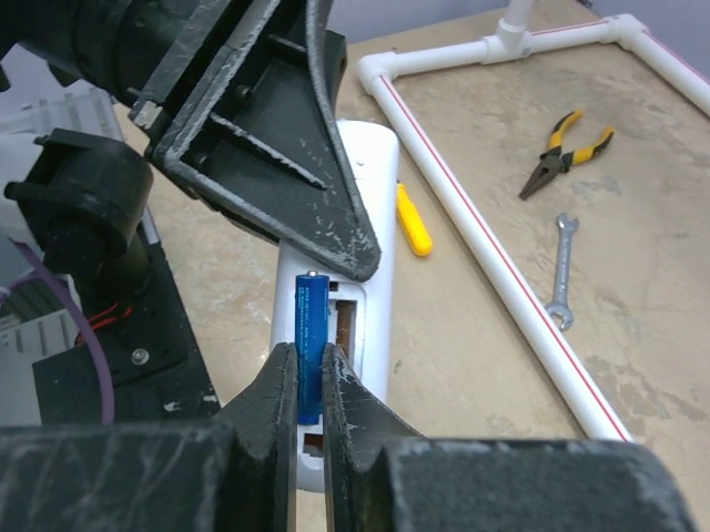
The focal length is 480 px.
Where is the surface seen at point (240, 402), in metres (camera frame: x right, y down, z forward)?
(-0.023, 0.027, 0.093)

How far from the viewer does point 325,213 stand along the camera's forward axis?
0.566 ft

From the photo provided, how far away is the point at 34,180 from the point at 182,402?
0.623 ft

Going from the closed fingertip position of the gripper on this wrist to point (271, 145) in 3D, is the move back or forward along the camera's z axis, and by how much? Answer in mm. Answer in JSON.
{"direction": "forward", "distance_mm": 30}

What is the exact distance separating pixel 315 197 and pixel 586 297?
356mm

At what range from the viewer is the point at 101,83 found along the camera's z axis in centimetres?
20.3

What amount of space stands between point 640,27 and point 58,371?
80.9cm

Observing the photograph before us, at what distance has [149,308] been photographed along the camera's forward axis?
0.399m

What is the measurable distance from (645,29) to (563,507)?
0.822 meters

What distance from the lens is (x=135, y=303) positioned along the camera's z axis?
39.9 cm

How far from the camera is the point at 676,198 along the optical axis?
0.531 m

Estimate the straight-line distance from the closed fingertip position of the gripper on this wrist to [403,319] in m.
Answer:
0.277

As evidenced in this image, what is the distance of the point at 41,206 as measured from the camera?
29.0cm

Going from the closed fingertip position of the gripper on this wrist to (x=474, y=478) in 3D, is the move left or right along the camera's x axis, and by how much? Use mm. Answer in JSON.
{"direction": "right", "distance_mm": 21}

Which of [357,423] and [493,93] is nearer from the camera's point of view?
[357,423]

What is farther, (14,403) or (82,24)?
(14,403)

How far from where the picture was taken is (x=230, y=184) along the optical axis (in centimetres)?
17.4

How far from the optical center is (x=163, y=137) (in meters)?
0.164

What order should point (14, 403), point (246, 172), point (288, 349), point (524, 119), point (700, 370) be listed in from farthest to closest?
point (524, 119) → point (700, 370) → point (14, 403) → point (246, 172) → point (288, 349)

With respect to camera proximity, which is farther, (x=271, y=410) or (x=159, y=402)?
(x=159, y=402)

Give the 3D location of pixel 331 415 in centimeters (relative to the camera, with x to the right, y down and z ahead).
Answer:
(-0.5, 2.7, 8.8)

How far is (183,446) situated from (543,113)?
64.5 centimetres

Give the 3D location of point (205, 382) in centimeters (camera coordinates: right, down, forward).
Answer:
(-11.9, 9.3, 37.5)

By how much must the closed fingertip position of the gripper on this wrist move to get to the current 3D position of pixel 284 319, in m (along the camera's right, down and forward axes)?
(-0.013, -0.008, 0.030)

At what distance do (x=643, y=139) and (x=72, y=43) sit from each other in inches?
23.71

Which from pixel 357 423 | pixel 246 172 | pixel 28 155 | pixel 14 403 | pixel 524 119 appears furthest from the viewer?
pixel 524 119

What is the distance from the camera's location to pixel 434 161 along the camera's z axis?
19.51 inches
